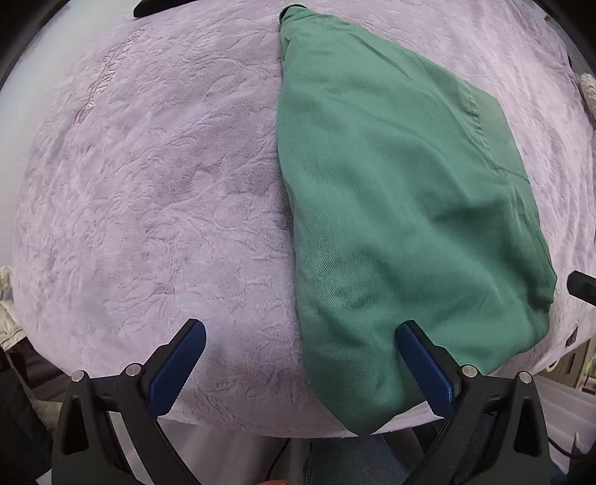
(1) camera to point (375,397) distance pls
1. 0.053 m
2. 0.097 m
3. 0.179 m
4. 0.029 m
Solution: 2. 0.097 m
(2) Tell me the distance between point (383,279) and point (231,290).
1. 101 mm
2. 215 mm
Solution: 1. 101 mm
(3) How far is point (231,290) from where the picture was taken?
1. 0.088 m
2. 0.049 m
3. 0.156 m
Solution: 3. 0.156 m
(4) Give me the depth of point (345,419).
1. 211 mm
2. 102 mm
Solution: 2. 102 mm
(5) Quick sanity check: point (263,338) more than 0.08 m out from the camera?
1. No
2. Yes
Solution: 2. Yes
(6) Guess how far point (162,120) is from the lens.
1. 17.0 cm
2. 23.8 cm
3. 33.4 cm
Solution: 1. 17.0 cm
